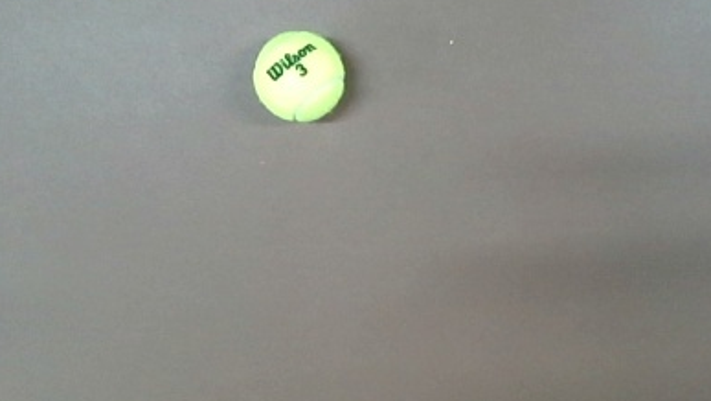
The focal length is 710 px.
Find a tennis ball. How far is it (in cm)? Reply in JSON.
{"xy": [298, 78], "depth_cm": 51.8}
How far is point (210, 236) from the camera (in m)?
0.601
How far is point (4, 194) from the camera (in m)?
0.592
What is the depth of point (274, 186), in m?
0.595
